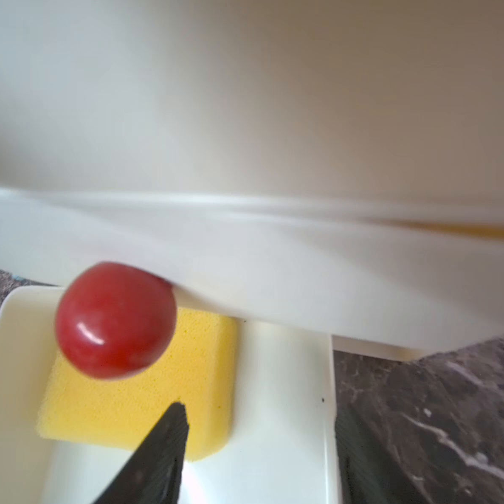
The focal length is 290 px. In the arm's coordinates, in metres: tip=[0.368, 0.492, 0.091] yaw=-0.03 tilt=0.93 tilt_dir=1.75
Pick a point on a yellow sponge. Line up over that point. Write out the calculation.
Yellow sponge: at (199, 358)
Going straight down, the gripper lands at: (294, 411)
Error right in the image: about -0.045 m
Error up in the image: about 0.024 m
Image right, in the arm's axes = (cos(yaw), sin(yaw)) = (cos(-0.03), sin(-0.03)) = (1.000, -0.030)
Image up, in the arm's axes = (-sin(yaw), cos(yaw)) = (0.030, 1.000)
Move = error right * image right + error up * image up = -0.045 * (1.000, -0.030) + 0.024 * (0.030, 1.000) = (-0.044, 0.025) m
Goal = tip + move = (0.368, 0.492) + (-0.044, 0.025) = (0.324, 0.517) m
Distance to move = sqrt((-0.044)^2 + 0.025^2) = 0.051 m
Lined up already (within 0.02 m)? 0.051 >= 0.02, so no
